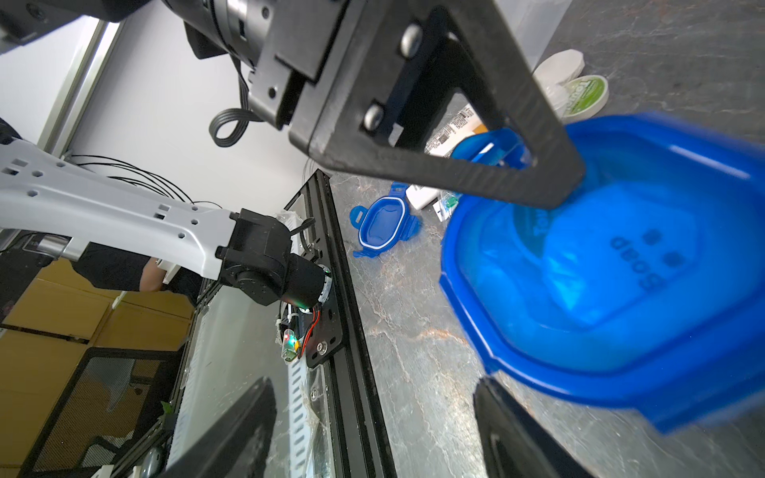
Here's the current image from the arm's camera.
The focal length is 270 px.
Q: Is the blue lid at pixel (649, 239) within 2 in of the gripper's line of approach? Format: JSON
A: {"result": false}
